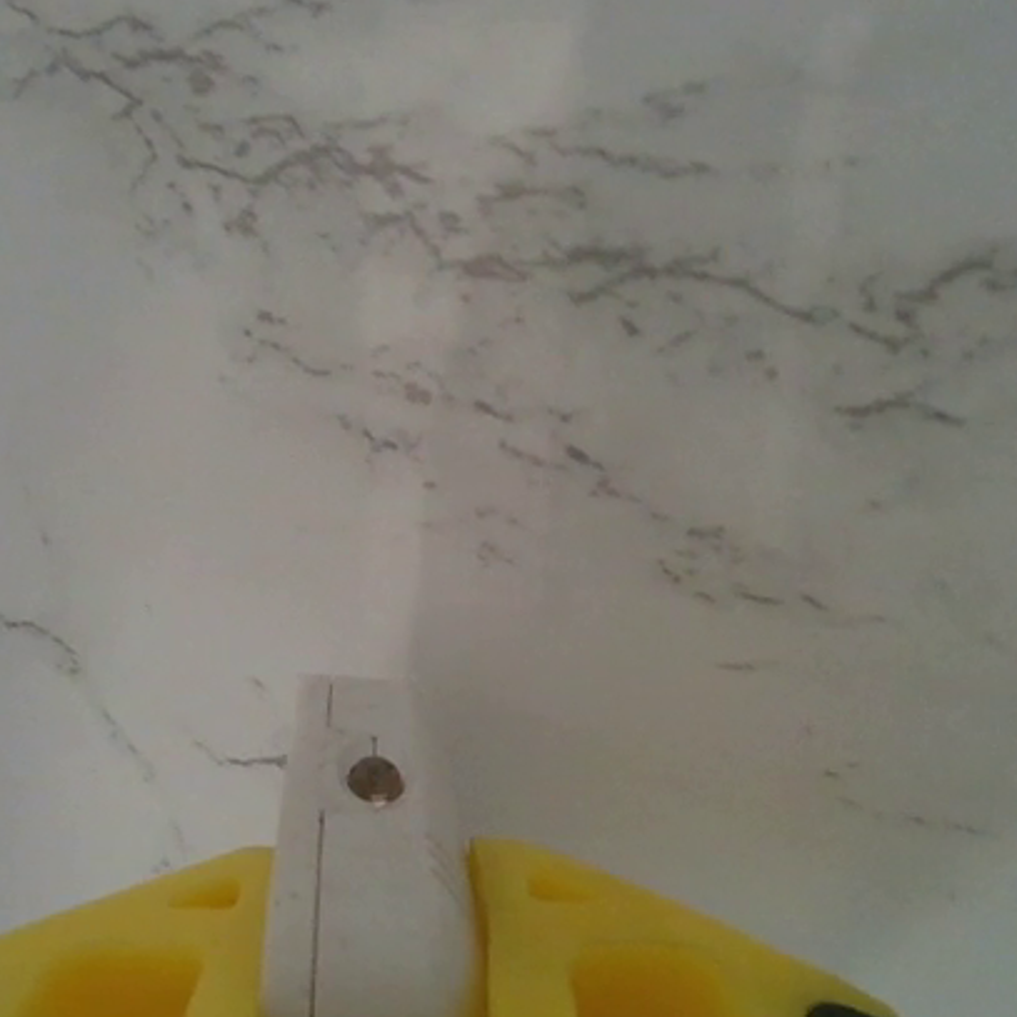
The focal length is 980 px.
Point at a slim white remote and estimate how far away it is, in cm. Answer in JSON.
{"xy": [361, 745], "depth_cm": 8.7}
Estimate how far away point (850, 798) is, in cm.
9.6
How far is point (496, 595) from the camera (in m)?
0.109
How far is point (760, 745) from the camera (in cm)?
9.9
